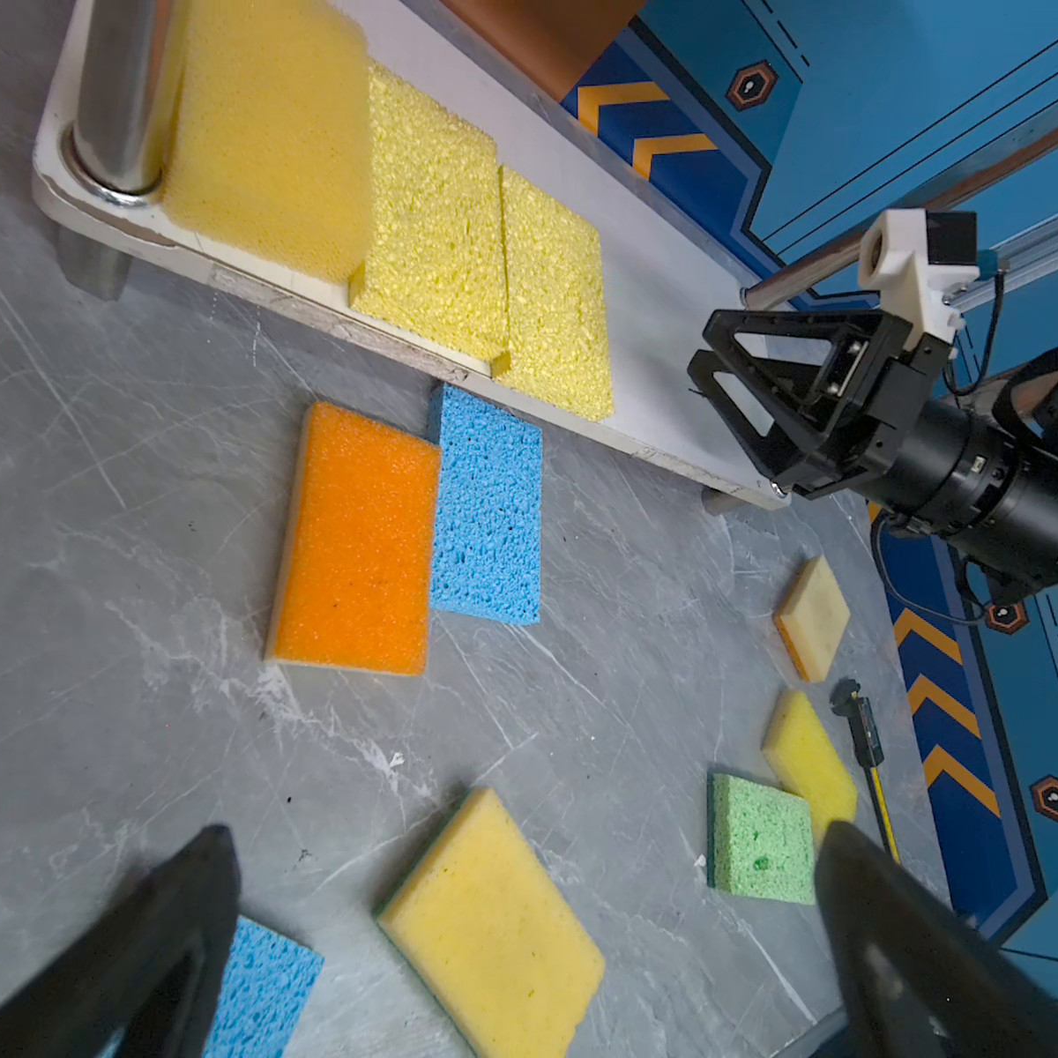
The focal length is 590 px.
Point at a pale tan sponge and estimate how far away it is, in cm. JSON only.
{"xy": [266, 178], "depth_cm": 21.3}
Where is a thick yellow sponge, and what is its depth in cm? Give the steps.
Location: (478, 920)
Edge pixels: (430, 988), (558, 892)
Span in pixels = √((558 − 430)² + (988 − 892)²) = 160 px
Physical span ≈ 7.4 cm
Depth = focal length × physical span ÷ span in pixels = 590 × 7.4 ÷ 160 = 27.3 cm
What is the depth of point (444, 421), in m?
0.337
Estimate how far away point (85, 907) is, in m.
0.202
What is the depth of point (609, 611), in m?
0.412
